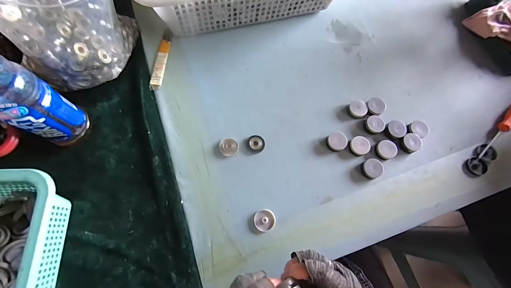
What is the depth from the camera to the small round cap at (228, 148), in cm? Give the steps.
Edge pixels: (218, 147), (239, 147)
Actual size parallel to the image plane ≈ 3.5 cm
Size in the image = 239 − 218 = 21 px
Focal length ≈ 240 px
Distance = focal length × actual size ÷ size in the image = 240 × 3.5 ÷ 21 = 40.0 cm
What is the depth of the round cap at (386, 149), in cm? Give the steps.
Edge pixels: (375, 149), (398, 149)
Actual size parallel to the image plane ≈ 4.0 cm
Size in the image = 398 − 375 = 23 px
Distance = focal length × actual size ÷ size in the image = 240 × 4.0 ÷ 23 = 41.7 cm
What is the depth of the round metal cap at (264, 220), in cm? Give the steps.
Edge pixels: (264, 209), (264, 232)
Actual size parallel to the image plane ≈ 3.8 cm
Size in the image = 232 − 209 = 23 px
Distance = focal length × actual size ÷ size in the image = 240 × 3.8 ÷ 23 = 39.7 cm
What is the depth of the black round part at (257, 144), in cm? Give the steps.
Edge pixels: (246, 144), (265, 144)
Actual size parallel to the image plane ≈ 3.2 cm
Size in the image = 265 − 246 = 19 px
Distance = focal length × actual size ÷ size in the image = 240 × 3.2 ÷ 19 = 40.4 cm
